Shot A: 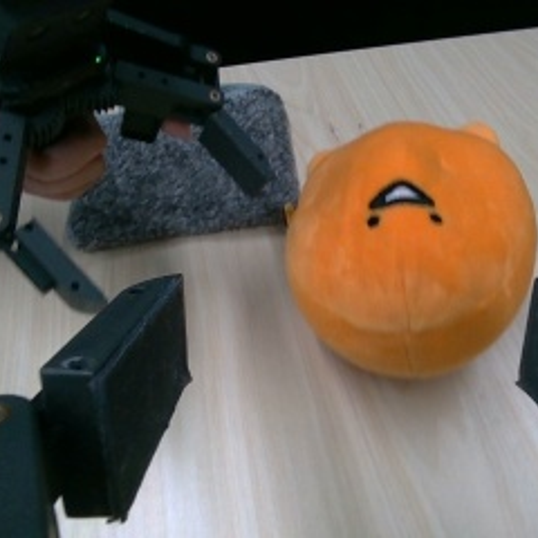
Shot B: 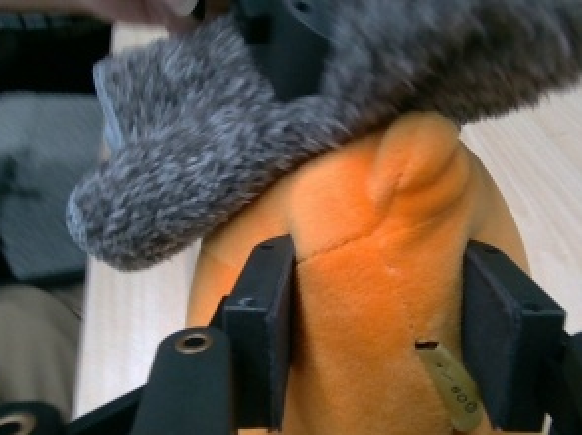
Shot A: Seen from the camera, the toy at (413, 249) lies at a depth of 19.3 cm.
